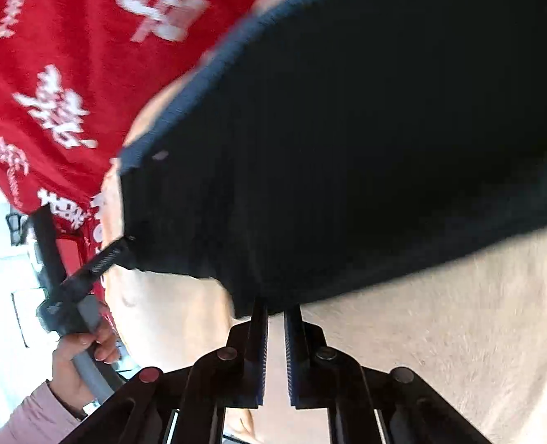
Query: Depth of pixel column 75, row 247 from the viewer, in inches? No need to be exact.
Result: Maybe 38 inches.
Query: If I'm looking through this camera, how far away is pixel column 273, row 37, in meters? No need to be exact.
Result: Its depth is about 0.16 meters.
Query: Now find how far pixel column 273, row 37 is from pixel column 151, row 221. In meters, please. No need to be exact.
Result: 0.23 meters or so.
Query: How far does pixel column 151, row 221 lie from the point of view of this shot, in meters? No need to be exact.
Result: That's 0.28 meters.
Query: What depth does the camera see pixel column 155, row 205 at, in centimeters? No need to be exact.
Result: I'd estimate 28 centimeters.
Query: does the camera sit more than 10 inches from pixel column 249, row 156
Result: no
